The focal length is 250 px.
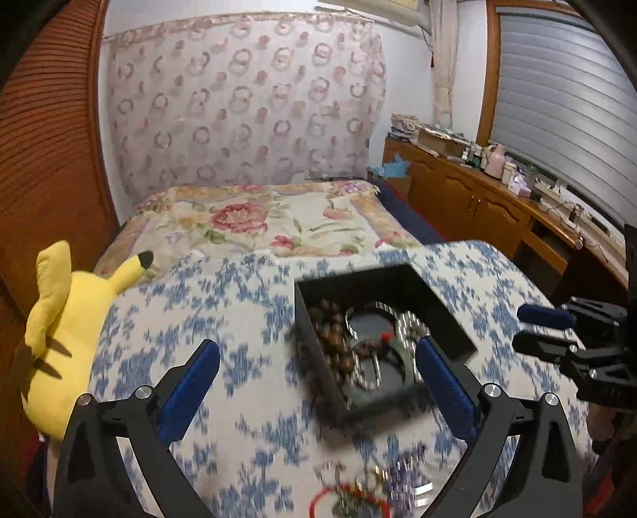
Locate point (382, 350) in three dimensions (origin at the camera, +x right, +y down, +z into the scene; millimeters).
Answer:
(61, 76, 221)

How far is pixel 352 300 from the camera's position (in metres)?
0.26

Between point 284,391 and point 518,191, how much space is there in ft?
5.06

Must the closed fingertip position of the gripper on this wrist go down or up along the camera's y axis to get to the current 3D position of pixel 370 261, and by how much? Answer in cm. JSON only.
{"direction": "up", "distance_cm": 4.8}

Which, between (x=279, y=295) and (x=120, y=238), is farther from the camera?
(x=120, y=238)

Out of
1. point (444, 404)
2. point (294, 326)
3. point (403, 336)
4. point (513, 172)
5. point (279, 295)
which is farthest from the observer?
point (513, 172)

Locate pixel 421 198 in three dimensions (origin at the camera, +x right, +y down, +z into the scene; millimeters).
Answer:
(795, -561, 1706)

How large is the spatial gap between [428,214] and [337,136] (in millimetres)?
993

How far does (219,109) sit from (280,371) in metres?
1.94

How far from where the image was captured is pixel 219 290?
0.928ft

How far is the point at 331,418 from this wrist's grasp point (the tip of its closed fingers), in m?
0.10

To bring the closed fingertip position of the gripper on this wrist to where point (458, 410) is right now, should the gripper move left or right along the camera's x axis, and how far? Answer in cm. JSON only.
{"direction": "right", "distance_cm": 4.9}

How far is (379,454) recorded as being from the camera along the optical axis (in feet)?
0.50

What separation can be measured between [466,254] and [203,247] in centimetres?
81.1

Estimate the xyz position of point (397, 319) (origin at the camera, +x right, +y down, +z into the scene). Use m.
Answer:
(0.080, 0.049, 0.238)

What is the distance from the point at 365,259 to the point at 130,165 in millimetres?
2097

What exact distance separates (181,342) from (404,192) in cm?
191.2

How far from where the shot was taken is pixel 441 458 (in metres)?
0.14

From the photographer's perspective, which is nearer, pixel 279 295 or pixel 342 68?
pixel 279 295

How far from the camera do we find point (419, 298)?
24.1 cm

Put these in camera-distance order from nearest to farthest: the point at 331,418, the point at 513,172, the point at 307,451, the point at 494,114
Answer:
the point at 307,451, the point at 331,418, the point at 513,172, the point at 494,114

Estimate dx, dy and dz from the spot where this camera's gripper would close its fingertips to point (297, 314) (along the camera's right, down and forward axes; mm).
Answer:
(-20, 7, 104)

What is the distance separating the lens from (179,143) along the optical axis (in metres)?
1.49

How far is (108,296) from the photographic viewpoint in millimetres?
393

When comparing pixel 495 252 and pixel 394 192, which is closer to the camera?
pixel 495 252

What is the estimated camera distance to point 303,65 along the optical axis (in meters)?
1.40

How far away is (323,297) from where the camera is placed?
0.24 metres
